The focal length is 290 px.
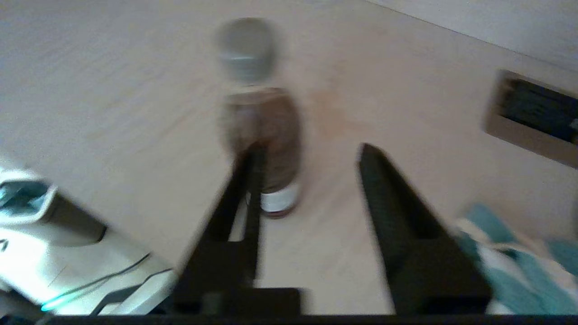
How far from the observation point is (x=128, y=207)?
13.55 inches

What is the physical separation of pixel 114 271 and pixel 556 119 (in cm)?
127.3

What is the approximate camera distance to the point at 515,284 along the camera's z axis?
0.271 metres

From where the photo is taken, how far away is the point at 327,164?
1.210 ft

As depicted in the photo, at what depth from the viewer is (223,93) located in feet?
1.364

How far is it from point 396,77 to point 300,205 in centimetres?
23.9

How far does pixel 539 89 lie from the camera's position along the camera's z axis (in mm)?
381

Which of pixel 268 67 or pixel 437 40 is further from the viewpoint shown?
pixel 437 40

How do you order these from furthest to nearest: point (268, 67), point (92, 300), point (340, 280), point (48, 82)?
point (92, 300), point (48, 82), point (340, 280), point (268, 67)

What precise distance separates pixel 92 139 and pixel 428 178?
43.9cm

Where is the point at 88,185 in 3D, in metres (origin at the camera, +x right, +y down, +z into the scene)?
(-0.249, 0.026, 0.357)

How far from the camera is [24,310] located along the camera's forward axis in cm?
38.5

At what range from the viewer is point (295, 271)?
12.41 inches

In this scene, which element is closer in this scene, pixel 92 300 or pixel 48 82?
pixel 48 82

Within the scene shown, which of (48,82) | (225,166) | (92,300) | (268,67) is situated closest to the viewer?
(268,67)

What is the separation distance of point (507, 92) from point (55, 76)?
0.670 meters

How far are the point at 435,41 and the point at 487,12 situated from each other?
0.077 m

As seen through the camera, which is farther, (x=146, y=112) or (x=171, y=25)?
(x=171, y=25)

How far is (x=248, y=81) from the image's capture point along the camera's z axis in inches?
6.07

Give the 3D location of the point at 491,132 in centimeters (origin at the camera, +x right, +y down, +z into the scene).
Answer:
(26.9, -4.3, 38.6)

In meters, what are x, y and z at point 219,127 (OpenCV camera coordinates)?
(-0.094, -0.049, 0.390)

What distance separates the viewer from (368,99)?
409 mm

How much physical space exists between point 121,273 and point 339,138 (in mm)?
1034
